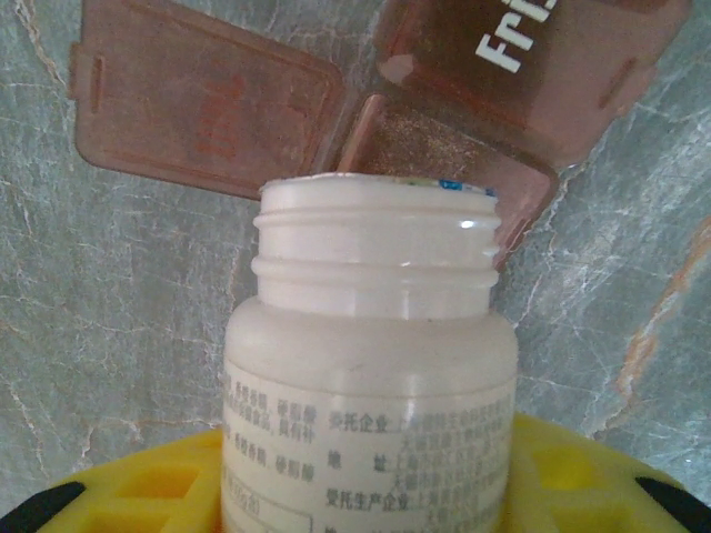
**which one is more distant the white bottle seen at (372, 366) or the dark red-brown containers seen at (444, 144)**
The dark red-brown containers

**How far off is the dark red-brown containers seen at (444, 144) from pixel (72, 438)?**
19.5 cm

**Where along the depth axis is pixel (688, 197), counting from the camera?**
9.1 cm

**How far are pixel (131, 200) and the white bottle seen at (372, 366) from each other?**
9.5 cm

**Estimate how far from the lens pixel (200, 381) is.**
14.9 cm

